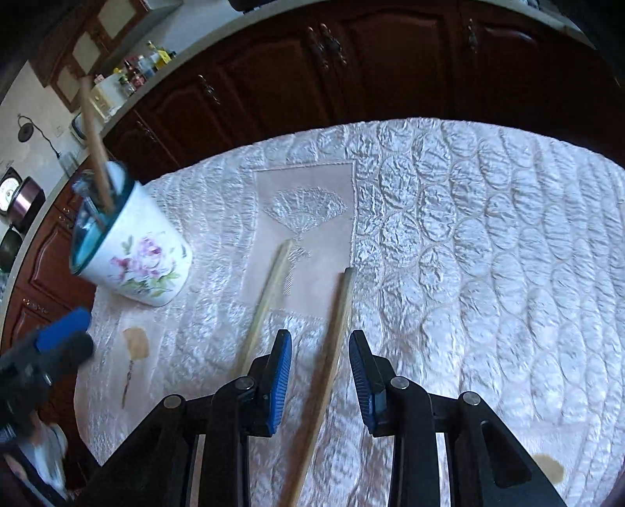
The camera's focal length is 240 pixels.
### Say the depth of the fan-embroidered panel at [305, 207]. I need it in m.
0.206 metres from the camera.

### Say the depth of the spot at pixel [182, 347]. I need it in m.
0.197 metres from the camera.

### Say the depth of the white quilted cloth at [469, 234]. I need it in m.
0.150 metres from the camera.

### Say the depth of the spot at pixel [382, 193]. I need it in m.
0.177 metres from the camera.

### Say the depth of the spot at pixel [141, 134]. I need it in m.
0.734 metres from the camera.

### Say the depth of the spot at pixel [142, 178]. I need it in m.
1.003 metres from the camera.

